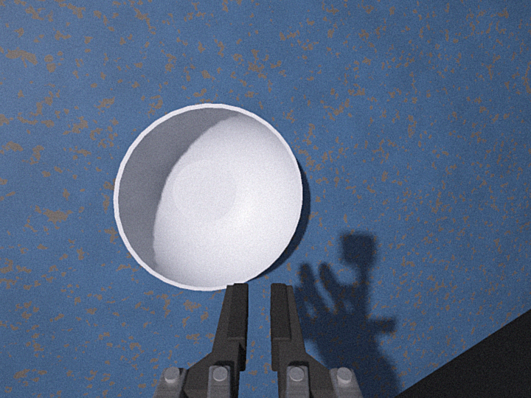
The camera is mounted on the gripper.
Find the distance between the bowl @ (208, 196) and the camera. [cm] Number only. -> 32.1
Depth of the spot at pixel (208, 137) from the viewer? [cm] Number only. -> 30.3
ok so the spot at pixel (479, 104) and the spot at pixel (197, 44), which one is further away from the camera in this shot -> spot at pixel (479, 104)
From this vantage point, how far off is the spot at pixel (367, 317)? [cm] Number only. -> 42.1
